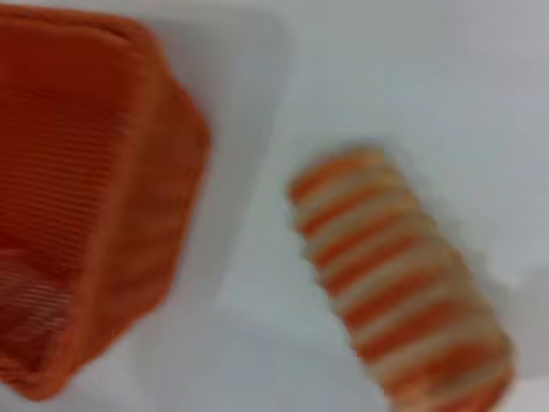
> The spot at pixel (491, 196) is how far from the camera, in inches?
The depth is 9.6 in.
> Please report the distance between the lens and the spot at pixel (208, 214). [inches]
About 13.0 in from the camera.
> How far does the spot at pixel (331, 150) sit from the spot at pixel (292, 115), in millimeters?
35 mm
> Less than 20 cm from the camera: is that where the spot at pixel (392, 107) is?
No
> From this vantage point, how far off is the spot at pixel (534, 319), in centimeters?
It's roughly 23.0 cm from the lens.
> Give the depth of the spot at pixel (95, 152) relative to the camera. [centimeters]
Maybe 37.3 cm.
